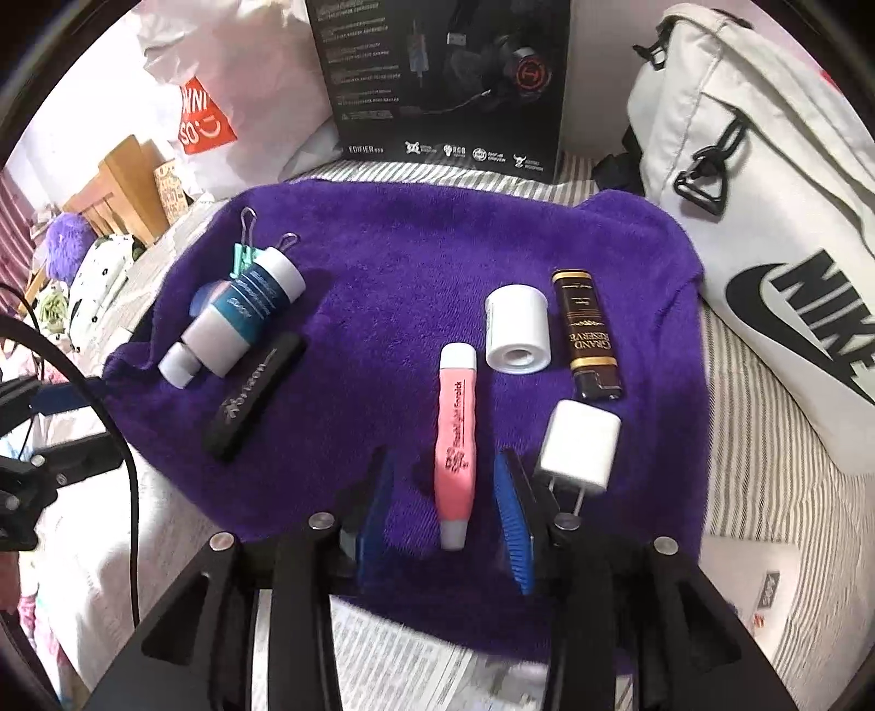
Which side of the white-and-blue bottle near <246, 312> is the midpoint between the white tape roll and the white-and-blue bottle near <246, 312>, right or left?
right
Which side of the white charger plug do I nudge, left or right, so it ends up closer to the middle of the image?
right
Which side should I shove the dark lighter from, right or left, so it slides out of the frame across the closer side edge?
left
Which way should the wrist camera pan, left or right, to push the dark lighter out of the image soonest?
left
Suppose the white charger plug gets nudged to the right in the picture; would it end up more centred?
no
